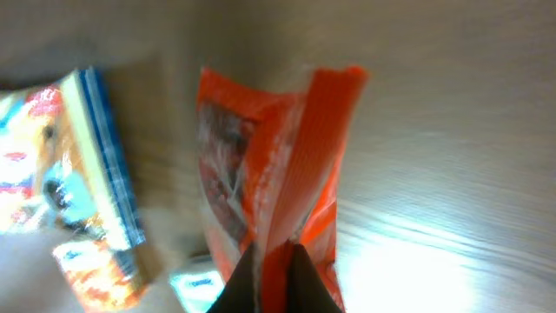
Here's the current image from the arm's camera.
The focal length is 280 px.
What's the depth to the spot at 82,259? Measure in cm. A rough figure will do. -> 25 cm
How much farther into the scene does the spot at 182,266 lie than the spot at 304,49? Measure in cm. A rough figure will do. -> 6 cm
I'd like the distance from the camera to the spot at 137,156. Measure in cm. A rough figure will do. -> 24 cm
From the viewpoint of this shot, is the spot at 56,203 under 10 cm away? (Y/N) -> N
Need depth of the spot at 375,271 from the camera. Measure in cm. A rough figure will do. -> 24 cm
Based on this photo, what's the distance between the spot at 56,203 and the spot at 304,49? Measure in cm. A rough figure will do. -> 23 cm
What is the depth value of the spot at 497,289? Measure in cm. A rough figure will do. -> 23 cm
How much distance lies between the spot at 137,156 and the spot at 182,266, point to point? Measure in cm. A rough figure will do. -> 11 cm
